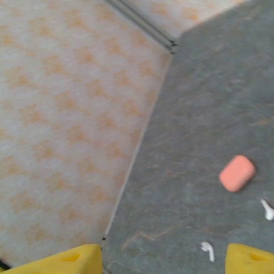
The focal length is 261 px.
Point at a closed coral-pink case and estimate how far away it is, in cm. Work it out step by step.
Location: (237, 172)
Edges: (224, 186), (250, 160)
Span in pixels = sqrt((250 - 224)**2 + (186 - 160)**2) = 37 px
Real span ~ 6.1 cm
Depth = focal length * real span / span in pixels = 261 * 6.1 / 37 = 43.0 cm
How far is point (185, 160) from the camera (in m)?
0.57
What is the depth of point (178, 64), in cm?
74.3
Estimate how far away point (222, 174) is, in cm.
44.5
